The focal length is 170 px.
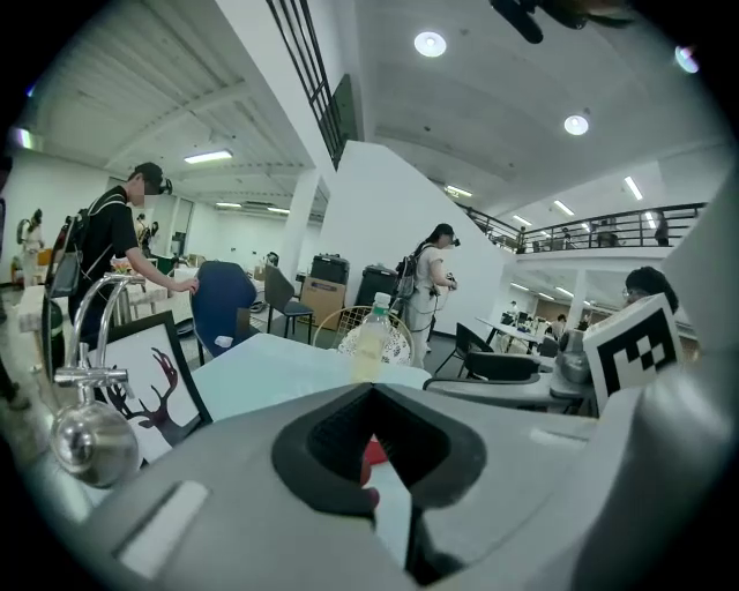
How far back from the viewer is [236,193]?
359.0 centimetres

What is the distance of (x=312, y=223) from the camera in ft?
15.409

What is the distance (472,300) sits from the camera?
319.7 centimetres

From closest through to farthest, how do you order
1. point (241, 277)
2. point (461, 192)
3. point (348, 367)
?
point (348, 367) < point (241, 277) < point (461, 192)

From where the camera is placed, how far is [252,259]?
4.001m

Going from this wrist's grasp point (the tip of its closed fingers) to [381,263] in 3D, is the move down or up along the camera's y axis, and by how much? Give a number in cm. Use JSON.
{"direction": "up", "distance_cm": 64.4}

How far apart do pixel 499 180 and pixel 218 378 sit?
24.262ft

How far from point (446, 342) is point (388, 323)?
120.33 inches

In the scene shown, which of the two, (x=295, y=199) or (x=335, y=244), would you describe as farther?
(x=335, y=244)

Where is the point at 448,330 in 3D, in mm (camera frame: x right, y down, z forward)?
(1521, 661, 3243)

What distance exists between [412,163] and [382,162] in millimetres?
3342

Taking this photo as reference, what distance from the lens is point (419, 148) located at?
4.424 m

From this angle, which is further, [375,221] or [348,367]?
[375,221]

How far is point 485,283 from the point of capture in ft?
10.388

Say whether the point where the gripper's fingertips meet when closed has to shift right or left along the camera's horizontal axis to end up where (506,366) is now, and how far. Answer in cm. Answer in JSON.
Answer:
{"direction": "right", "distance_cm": 14.4}

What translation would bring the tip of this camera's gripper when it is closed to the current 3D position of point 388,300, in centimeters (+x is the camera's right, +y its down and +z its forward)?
(3.5, -4.5, 32.8)

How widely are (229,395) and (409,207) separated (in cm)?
341.1

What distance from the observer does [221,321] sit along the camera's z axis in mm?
800

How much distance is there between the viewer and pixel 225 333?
2.658 feet

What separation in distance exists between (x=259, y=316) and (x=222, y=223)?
11.723 feet

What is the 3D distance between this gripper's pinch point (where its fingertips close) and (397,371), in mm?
470

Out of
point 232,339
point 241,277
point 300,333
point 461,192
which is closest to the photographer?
point 232,339

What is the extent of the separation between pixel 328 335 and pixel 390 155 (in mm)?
3485

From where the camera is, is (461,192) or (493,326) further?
(461,192)

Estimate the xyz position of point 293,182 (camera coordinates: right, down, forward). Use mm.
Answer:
(-1608, -2378, 3060)

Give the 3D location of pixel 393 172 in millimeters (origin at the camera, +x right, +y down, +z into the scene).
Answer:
(410, -2369, 2877)

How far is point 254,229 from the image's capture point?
3.898 meters
